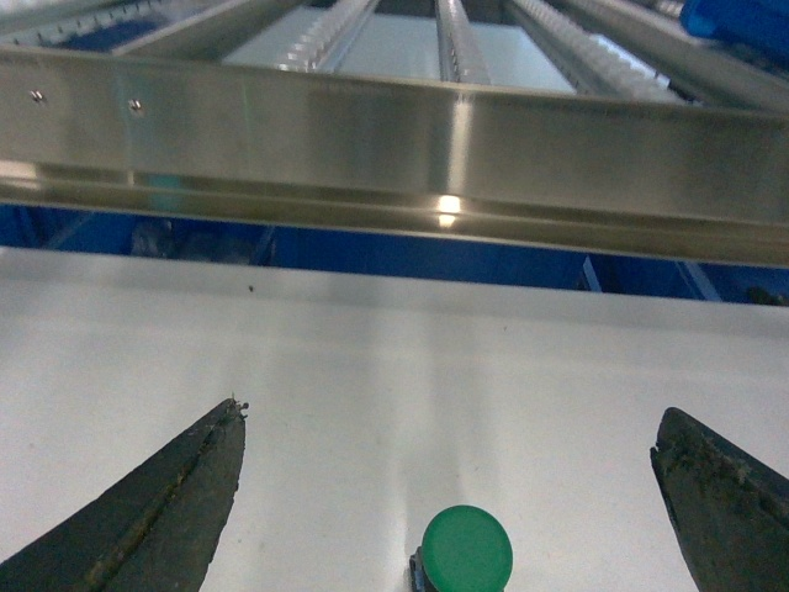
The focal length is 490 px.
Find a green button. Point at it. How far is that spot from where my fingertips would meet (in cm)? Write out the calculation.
Where the fingertips would meet: pixel (447, 417), depth ≈ 10.1 cm
Green button: pixel (467, 550), depth ≈ 19.9 cm
Forward = object depth - fingertip depth = 19.9 - 10.1 = 9.8 cm
Right of the fingertips ≈ 1.7 cm
Down from the fingertips ≈ 7.7 cm
Distance = √(forward² + right² + down²) = √(9.8² + 1.7² + 7.7²) = 12.6 cm
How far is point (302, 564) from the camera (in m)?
0.259
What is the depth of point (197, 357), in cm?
34.8
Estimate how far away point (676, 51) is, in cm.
51.5
